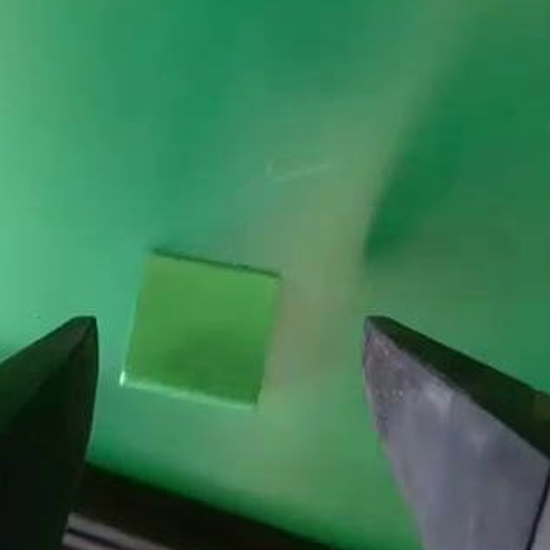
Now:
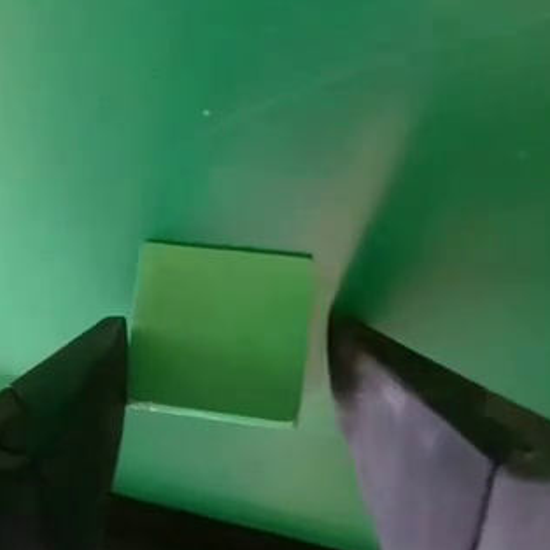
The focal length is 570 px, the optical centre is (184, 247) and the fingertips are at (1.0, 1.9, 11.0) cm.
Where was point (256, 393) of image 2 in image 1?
[225, 378]
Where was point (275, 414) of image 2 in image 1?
[239, 396]
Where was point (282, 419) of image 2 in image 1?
[245, 401]
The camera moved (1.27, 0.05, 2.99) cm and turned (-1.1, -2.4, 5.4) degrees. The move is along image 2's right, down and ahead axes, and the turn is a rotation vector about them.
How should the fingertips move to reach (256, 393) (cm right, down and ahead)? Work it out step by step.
Same point in image 1: (225, 378)
Lens distortion: small
Corrected for the turn = (225, 378) rotated by (1.1, 2.4, -5.4) degrees = (260, 362)
Shift in y = 362 - 393 = -31 px
Pixels from centre = 362 - 247 = 115 px
Depth = (focal length * move down - pixels from centre * move ahead) / shift = (570 * 0.05 - 115 * 2.99) / (-31) = (28.5 - 343.85) / (-31) = -315.35 / (-31) = 10.2 cm
Right of the camera = (x - centre x) * depth / focal length = (256 - 184) * 10.2 / 570 = 1.3 cm
Down from the camera = (y - centre y) * depth / focal length = (393 - 247) * 10.2 / 570 = 2.6 cm
From the fingertips = (right, down, depth) - fingertips = (1.3, 2.6, 10.2) - (1.0, 1.9, 11.0) = (0.3, 0.7, -0.8) cm
Between the fingers? yes
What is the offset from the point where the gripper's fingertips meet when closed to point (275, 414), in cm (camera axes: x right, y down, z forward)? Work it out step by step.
Same point in image 1: (239, 396)
Lens distortion: small
Corrected for the turn = (239, 396) rotated by (1.1, 2.4, -5.4) degrees = (276, 378)
Shift in y = 378 - 414 = -36 px
Pixels from centre = 378 - 247 = 131 px
Depth = (focal length * move down - pixels from centre * move ahead) / shift = (570 * 0.05 - 131 * 2.99) / (-36) = (28.5 - 391.69) / (-36) = -363.19 / (-36) = 10.1 cm
Right of the camera = (x - centre x) * depth / focal length = (275 - 184) * 10.1 / 570 = 1.6 cm
Down from the camera = (y - centre y) * depth / focal length = (414 - 247) * 10.1 / 570 = 3.0 cm
From the fingertips = (right, down, depth) - fingertips = (1.6, 3.0, 10.1) - (1.0, 1.9, 11.0) = (0.6, 1.1, -0.9) cm
Between the fingers? yes
